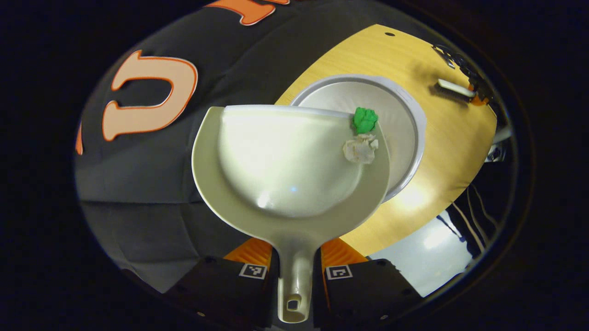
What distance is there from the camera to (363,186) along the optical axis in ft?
0.447

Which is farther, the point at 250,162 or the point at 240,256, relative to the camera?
the point at 250,162

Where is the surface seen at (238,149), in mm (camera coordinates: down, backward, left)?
(-23, -145, 58)

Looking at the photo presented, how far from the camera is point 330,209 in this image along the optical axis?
0.138m

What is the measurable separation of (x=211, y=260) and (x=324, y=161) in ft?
0.455

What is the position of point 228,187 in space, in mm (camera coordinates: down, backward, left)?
(22, -136, 65)

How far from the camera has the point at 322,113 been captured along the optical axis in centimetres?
14.5

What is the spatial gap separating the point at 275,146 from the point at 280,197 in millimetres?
58

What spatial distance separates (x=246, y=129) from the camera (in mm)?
146

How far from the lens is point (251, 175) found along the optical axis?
0.472ft

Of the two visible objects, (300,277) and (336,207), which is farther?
(336,207)

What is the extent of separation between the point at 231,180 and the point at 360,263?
0.138 meters

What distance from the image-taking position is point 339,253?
0.084 m

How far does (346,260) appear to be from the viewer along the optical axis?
0.247 ft

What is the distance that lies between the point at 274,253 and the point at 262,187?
7.4 centimetres

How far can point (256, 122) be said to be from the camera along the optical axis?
0.146 metres
